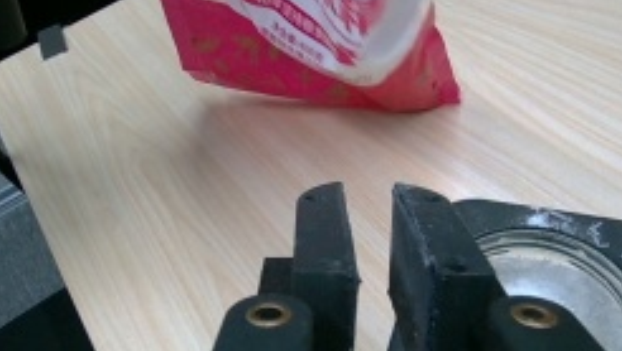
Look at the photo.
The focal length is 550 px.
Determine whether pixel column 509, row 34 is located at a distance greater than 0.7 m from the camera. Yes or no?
no
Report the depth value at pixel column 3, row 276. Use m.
1.116 m
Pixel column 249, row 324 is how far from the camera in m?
0.069 m
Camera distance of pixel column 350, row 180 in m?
0.305 m
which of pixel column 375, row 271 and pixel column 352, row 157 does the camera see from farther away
pixel column 352, row 157
